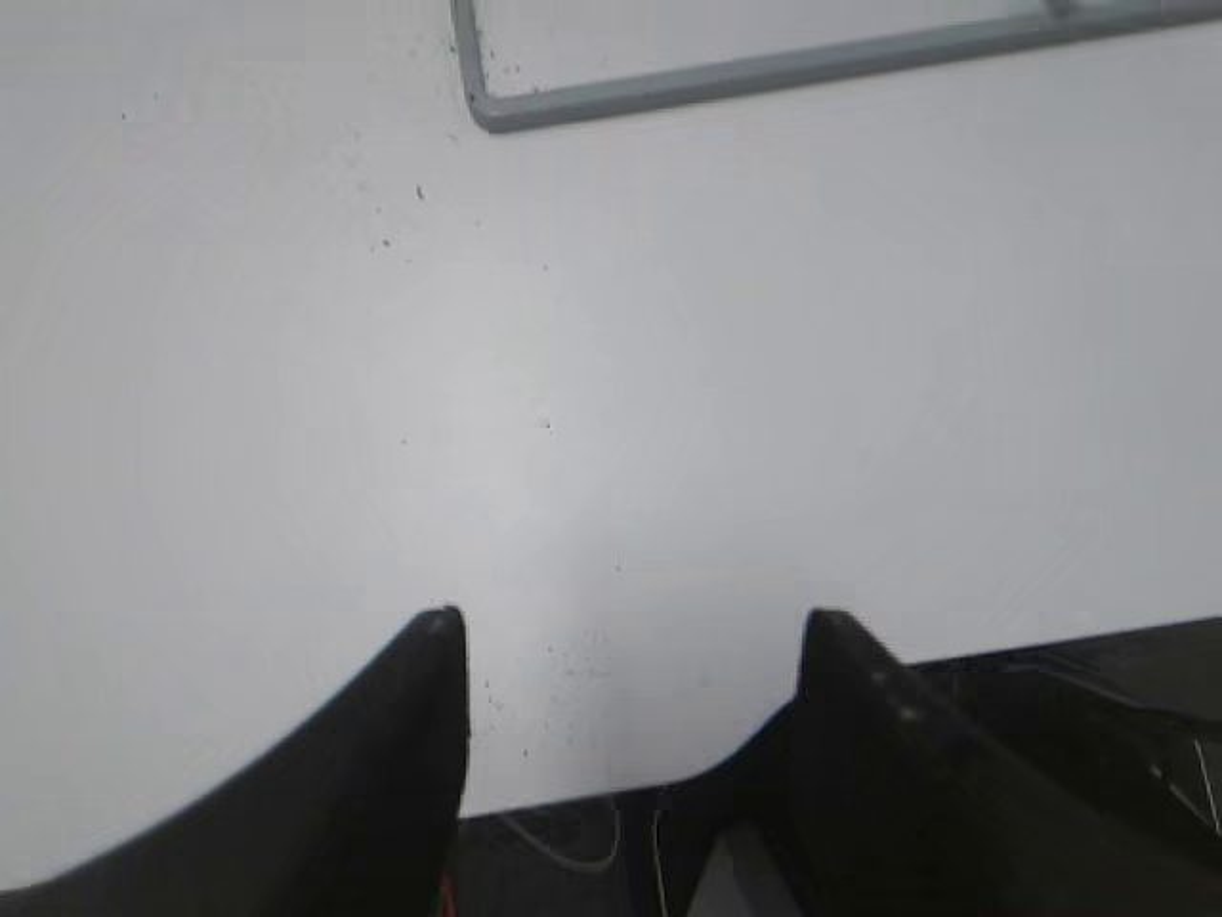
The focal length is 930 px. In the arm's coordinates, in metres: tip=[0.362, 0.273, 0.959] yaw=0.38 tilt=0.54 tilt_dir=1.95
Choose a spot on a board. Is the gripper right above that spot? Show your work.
Board: at (499, 109)
Going straight down, the gripper lands at: (623, 637)
Offset right in the picture ~ -0.046 m
Offset up in the picture ~ 0.186 m
Picture right, in the arm's axes = (cos(yaw), sin(yaw)) = (cos(0.38), sin(0.38)) = (0.929, 0.371)
Picture up, in the arm's axes = (-sin(yaw), cos(yaw)) = (-0.371, 0.929)
Move = offset right * picture right + offset up * picture up = -0.046 * (0.929, 0.371) + 0.186 * (-0.371, 0.929) = (-0.112, 0.156) m
New position = tip + move = (0.362, 0.273) + (-0.112, 0.156) = (0.250, 0.429) m
Length of the move = sqrt((-0.112)**2 + 0.156**2) = 0.192 m
Lined up (within 0.02 m)? 0.192 >= 0.02, so no
